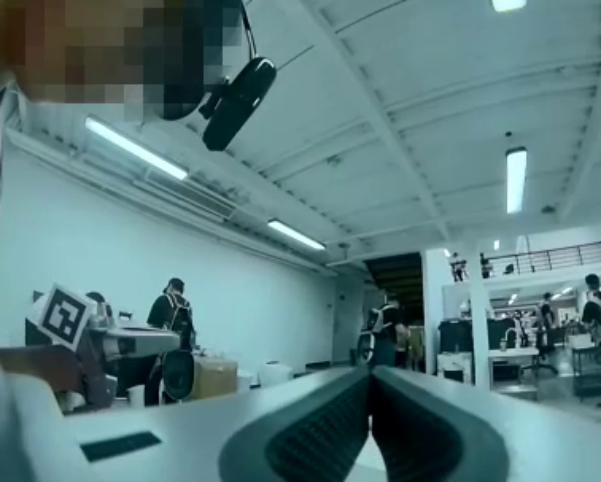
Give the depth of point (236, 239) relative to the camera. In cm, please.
around 417.0 cm

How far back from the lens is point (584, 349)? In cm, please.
around 155.5 cm

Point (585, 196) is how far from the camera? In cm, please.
around 183.2 cm

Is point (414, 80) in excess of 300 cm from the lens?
nope

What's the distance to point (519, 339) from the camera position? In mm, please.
around 2533 mm

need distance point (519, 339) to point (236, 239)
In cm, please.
around 495.3 cm

